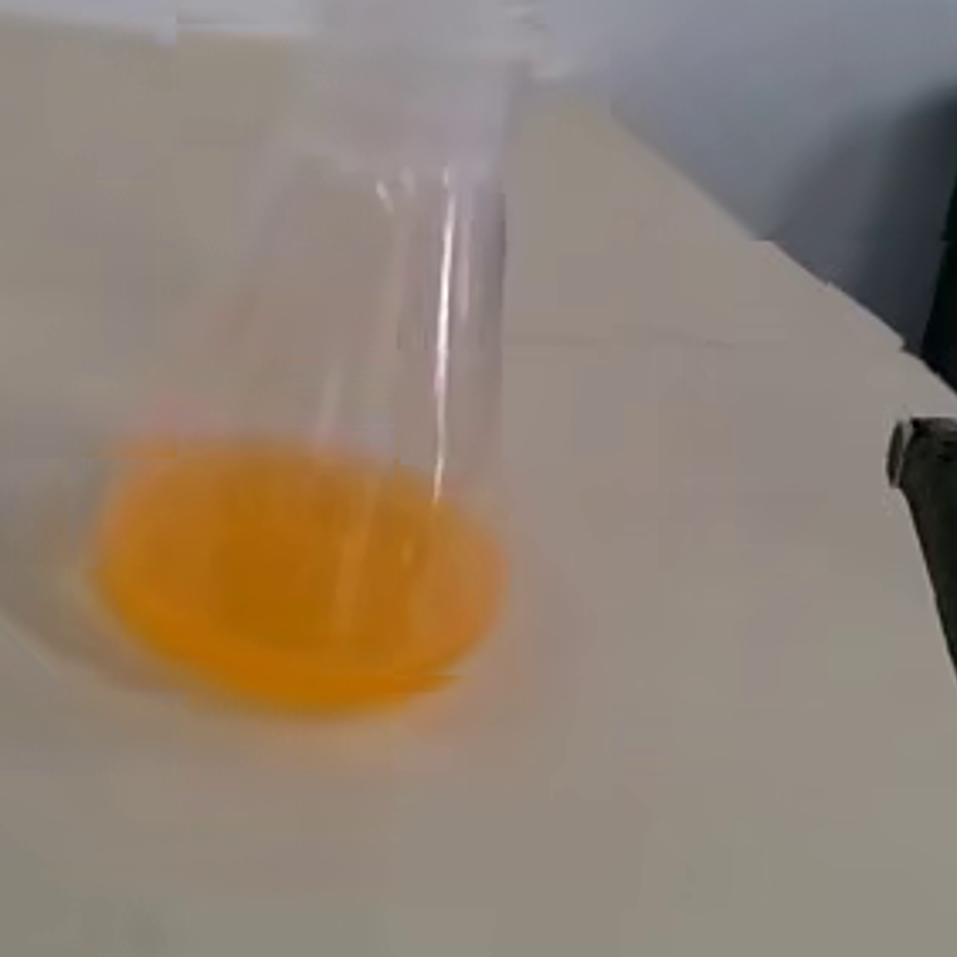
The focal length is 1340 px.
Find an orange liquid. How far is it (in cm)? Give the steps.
Position in the image: (232, 565)
Edges: (100, 542), (494, 611)
Span in the image = √((494 - 100)² + (611 - 542)²) = 400 px
True span ≈ 9.5 cm
Depth = focal length × true span / span in the image = 1340 × 9.5 / 400 = 31.8 cm
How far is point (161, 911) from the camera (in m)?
0.239
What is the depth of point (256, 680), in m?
0.289
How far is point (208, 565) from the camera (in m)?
0.307
